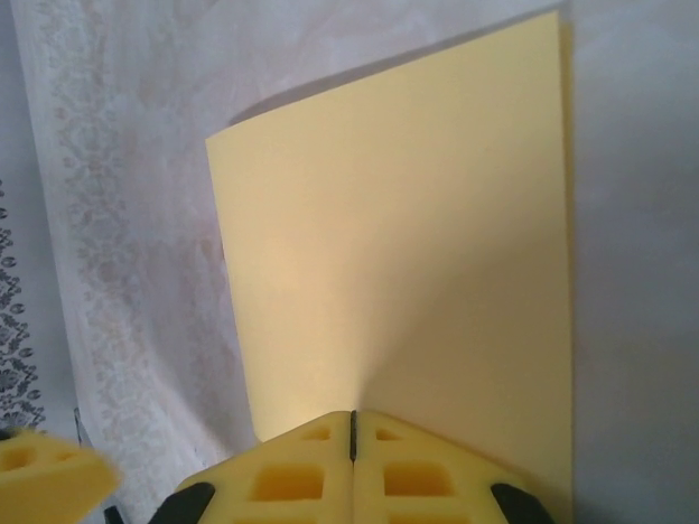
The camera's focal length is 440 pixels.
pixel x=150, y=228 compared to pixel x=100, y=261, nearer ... Pixel x=150, y=228
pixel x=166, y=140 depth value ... 17 centimeters
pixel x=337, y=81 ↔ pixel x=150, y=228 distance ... 14 centimeters
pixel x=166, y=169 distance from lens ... 17 centimeters
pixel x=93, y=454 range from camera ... 15 centimeters
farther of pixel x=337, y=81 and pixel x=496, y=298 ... Pixel x=337, y=81
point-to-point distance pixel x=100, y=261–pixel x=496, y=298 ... 30 centimeters
